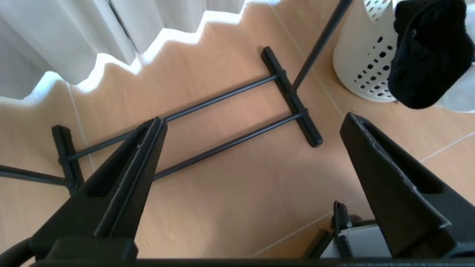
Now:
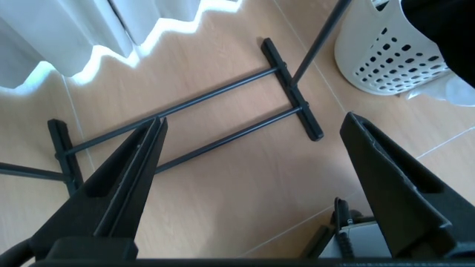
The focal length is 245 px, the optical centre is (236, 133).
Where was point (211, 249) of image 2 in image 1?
[211, 254]
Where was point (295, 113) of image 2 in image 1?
[294, 119]
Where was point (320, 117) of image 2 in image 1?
[319, 123]
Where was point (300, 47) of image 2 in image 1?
[299, 55]
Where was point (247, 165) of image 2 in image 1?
[247, 170]
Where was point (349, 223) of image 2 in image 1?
[348, 226]
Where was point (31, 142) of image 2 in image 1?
[35, 148]
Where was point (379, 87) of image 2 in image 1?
[377, 94]
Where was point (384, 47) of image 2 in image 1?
[381, 55]
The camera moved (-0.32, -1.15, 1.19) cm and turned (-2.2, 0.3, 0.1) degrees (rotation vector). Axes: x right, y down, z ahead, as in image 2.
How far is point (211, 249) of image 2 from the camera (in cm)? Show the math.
Match in image 1: (211, 254)
Lens distortion: small
Corrected for the turn = (211, 254) rotated by (2.2, -0.3, -0.1) degrees = (210, 243)
Parallax in y = 243 − 249 = -6 px, too small to triangulate
Estimated depth ≈ 69.5 cm
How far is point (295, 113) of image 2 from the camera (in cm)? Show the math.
Match in image 1: (294, 119)
Lens distortion: small
Corrected for the turn = (294, 119) rotated by (2.2, -0.3, -0.1) degrees = (293, 109)
Parallax in y = 109 − 113 = -4 px, too small to triangulate
Estimated depth ≈ 81.1 cm
